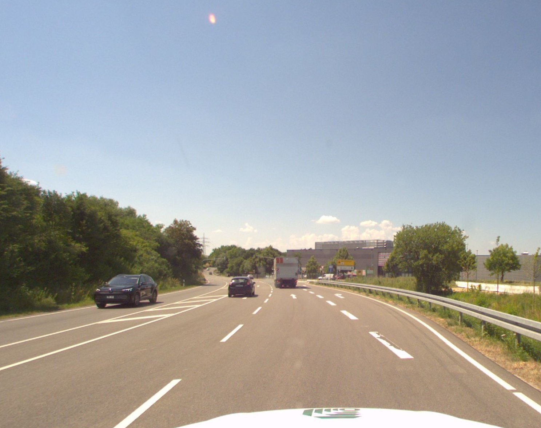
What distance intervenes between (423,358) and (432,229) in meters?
30.7

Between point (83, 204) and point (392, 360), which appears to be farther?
point (83, 204)

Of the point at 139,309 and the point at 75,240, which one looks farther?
the point at 75,240

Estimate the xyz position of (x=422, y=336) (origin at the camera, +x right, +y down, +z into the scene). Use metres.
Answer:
(3.81, 2.98, 7.97)

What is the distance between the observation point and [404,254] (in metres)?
36.5

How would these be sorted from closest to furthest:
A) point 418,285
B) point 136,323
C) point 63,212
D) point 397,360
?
point 397,360
point 136,323
point 63,212
point 418,285

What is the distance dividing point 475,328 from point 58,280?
81.0 feet

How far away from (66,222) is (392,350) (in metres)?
26.1

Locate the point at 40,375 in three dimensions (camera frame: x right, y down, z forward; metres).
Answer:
(-3.56, 2.53, 5.88)

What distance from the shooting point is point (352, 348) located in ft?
22.5

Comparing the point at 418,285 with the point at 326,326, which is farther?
the point at 418,285

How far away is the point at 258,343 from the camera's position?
7.81 m

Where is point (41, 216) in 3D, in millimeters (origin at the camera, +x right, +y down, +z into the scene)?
(-14792, 467, 26506)

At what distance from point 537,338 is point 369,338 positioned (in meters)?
3.73

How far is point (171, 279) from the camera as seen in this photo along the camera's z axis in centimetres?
5210

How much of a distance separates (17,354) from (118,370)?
9.70 ft

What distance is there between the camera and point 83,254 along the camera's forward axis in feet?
100

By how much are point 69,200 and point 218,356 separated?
2798cm

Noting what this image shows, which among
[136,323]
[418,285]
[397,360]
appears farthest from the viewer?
[418,285]

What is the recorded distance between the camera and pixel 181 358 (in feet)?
21.5

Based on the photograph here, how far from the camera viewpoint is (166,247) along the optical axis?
53806 millimetres

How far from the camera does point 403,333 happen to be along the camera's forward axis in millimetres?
8484

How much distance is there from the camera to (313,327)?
1014 centimetres
